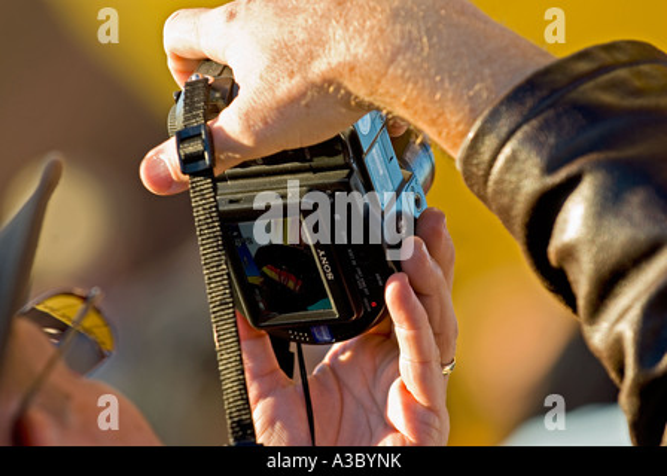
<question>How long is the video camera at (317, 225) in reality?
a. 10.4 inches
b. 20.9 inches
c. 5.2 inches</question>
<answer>c</answer>
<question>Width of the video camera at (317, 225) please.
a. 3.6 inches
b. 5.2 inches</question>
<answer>a</answer>
